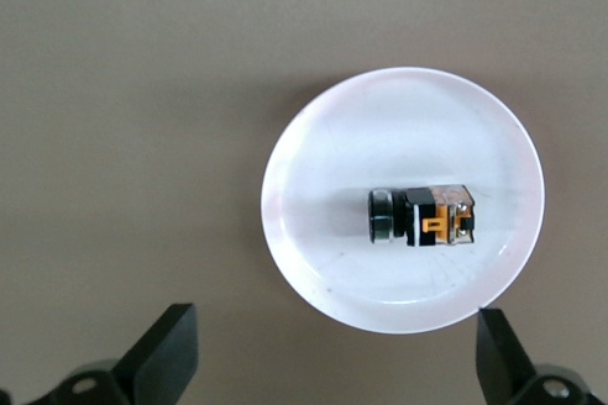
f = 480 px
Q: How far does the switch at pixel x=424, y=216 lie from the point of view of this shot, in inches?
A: about 11.6 in
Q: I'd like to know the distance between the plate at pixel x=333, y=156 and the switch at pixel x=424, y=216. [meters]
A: about 0.073 m
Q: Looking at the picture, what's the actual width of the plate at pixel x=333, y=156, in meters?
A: about 0.184 m
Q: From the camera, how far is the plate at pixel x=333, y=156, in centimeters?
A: about 31.8 cm
